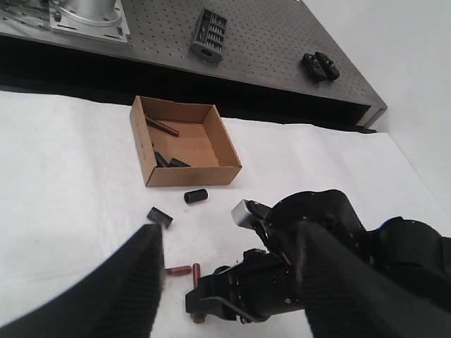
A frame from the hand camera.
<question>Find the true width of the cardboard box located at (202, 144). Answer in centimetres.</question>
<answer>15.7 cm</answer>
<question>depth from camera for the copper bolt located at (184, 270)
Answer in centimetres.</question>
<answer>45.0 cm</answer>
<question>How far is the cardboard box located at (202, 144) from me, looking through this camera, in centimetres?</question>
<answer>63.0 cm</answer>
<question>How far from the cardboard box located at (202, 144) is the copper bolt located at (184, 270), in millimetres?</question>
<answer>246 mm</answer>
